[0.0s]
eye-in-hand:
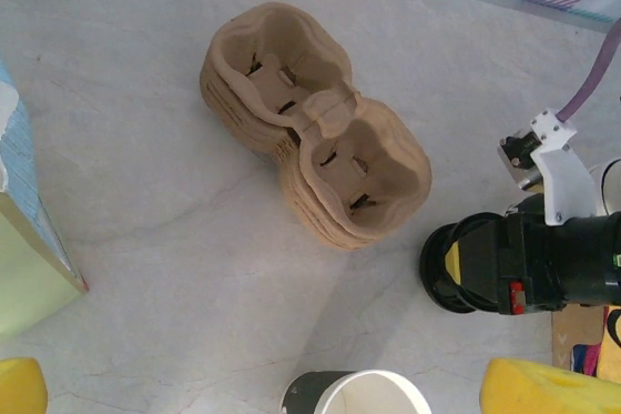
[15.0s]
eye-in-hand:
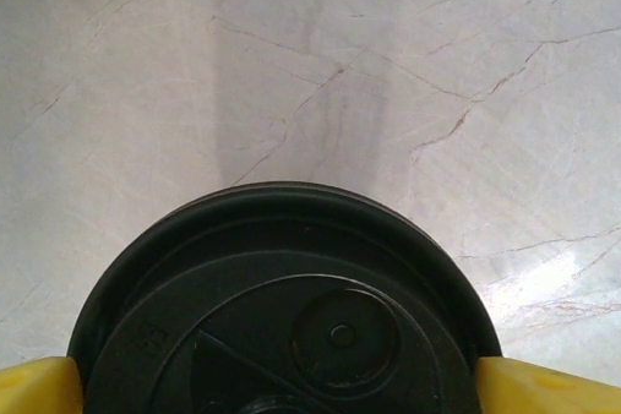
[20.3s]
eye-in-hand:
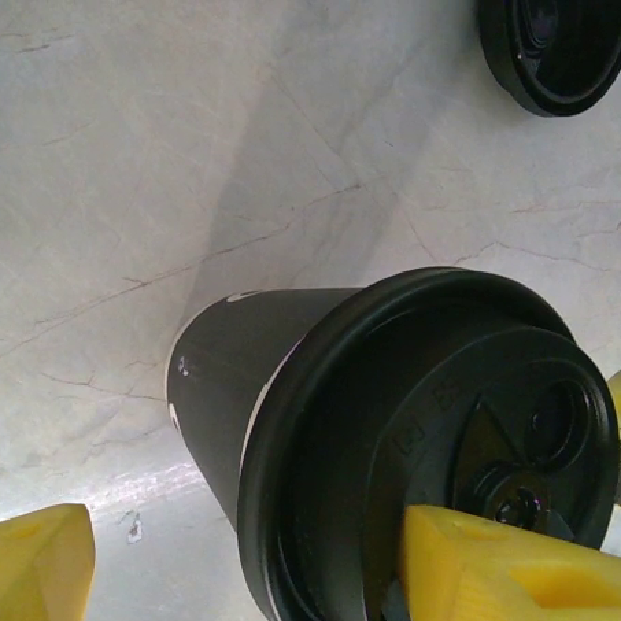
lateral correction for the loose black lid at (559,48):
right
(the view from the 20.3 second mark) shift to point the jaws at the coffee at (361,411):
right: 2.0 cm / up: 1.8 cm
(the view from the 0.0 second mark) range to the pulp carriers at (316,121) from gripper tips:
27.5 cm
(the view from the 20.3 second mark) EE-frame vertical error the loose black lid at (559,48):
up: 8.1 cm
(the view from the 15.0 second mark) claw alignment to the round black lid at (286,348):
right: 0.2 cm / up: 1.4 cm
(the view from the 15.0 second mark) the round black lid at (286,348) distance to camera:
8.2 cm
